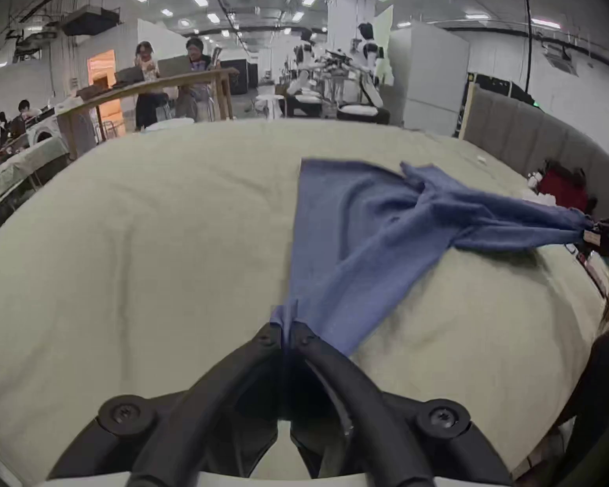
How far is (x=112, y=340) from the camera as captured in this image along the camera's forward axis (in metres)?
0.142

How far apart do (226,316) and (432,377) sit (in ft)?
0.611

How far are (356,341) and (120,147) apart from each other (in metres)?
0.940

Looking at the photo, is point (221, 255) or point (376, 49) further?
point (376, 49)

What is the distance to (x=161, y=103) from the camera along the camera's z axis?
1.825 meters

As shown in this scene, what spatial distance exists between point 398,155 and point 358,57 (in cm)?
252.4

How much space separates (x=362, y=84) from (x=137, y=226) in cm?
314.1

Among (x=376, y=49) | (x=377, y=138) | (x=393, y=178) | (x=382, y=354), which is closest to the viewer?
(x=382, y=354)

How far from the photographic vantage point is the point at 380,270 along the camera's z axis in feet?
0.696

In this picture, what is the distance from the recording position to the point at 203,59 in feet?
4.436

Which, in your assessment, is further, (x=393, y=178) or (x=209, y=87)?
(x=209, y=87)

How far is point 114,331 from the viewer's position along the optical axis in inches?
5.85

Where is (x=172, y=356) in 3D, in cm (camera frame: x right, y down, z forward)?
(-10.6, 9.6, 14.8)

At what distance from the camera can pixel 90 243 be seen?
0.225 metres

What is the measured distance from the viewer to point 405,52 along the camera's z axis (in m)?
2.167

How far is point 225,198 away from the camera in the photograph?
33.1 centimetres

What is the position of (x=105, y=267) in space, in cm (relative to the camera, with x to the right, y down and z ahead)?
(-24.2, 3.4, 20.0)

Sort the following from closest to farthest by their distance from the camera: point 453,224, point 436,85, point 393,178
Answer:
point 453,224, point 393,178, point 436,85

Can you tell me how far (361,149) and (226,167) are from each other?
0.371m

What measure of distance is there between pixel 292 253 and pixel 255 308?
77 mm

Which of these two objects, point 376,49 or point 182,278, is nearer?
point 182,278

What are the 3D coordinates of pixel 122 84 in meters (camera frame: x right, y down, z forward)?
(-1.420, -1.257, 1.054)

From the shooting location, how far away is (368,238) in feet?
0.808
